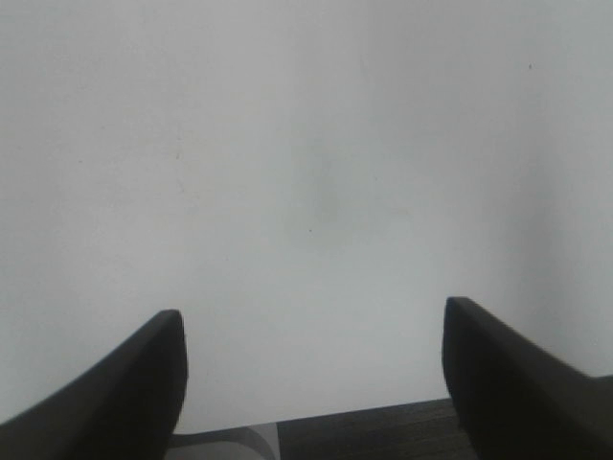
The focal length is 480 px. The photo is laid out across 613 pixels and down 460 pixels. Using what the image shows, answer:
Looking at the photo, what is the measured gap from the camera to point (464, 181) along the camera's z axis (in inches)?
12.85

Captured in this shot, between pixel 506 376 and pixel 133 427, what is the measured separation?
0.224ft

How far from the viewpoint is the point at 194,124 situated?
0.31 m

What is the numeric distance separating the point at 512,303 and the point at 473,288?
0.099ft

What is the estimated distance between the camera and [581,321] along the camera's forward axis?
343mm

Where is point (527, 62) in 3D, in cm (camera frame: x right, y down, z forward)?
(14.6, -10.0, 32.1)

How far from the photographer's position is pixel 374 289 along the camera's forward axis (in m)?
0.33

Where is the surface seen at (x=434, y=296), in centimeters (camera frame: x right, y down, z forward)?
(8.8, 5.8, 33.2)

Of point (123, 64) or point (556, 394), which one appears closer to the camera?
point (556, 394)

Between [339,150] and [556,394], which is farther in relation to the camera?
[339,150]

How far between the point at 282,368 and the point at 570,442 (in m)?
0.28

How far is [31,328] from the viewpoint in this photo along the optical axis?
0.32 m

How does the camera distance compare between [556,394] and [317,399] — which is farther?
[317,399]

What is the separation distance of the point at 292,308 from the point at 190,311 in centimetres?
6.9

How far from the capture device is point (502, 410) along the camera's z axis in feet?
0.30

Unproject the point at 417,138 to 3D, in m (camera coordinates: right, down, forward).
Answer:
(0.074, -0.050, 0.321)

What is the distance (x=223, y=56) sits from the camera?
0.30 metres

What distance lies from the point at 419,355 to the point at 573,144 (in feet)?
0.59

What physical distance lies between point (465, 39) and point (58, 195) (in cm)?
28.0

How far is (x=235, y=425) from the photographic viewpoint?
334 millimetres

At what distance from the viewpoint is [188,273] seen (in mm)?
319
